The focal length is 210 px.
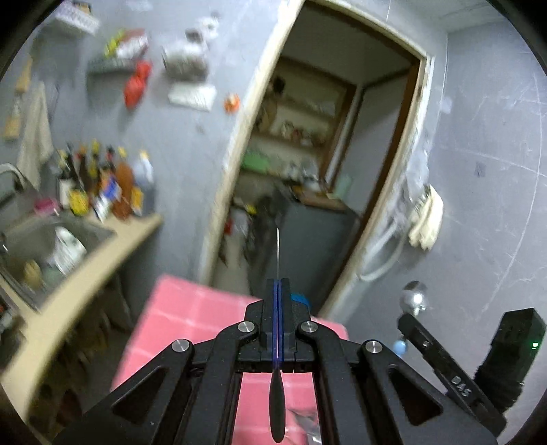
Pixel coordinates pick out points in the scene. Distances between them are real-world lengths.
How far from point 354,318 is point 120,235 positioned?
3.813ft

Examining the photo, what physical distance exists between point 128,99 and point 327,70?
5.925ft

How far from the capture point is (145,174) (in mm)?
632

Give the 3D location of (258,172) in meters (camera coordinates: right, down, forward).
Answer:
(-0.161, -0.582, 2.021)

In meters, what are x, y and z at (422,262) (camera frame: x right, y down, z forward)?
(0.606, 0.130, 0.701)

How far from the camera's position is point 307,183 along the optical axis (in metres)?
1.491

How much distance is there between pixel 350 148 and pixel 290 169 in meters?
0.604

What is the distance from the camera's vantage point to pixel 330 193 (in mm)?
1574

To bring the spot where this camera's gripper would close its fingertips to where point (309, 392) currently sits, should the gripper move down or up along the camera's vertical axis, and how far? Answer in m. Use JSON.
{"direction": "down", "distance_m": 0.287}

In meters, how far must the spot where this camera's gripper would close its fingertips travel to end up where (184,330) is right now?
0.326

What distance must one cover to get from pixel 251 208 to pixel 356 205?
101.9 cm

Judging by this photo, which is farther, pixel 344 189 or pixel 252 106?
pixel 344 189

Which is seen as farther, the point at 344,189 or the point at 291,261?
the point at 344,189

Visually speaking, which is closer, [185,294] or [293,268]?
[185,294]

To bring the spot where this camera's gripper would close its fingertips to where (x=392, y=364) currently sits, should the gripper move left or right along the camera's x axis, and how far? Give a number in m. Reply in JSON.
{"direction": "right", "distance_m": 0.042}

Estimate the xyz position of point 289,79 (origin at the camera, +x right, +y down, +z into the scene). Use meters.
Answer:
(0.145, -1.474, 1.656)

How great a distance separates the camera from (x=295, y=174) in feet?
6.313

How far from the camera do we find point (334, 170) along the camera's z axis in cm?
188.3

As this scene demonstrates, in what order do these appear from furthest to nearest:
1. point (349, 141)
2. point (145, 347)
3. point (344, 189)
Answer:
point (349, 141), point (344, 189), point (145, 347)

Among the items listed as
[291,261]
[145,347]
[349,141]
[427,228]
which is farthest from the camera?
[349,141]

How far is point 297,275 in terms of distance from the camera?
1.398 meters

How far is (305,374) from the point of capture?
0.365 metres

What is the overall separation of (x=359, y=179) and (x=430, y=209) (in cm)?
84.5

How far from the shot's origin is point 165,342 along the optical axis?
0.311 m

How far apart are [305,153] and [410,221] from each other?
1.520 m

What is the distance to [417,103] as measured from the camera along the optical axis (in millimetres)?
681

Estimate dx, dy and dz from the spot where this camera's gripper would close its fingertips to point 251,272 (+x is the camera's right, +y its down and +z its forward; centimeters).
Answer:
(-19.6, 32.1, 161.9)
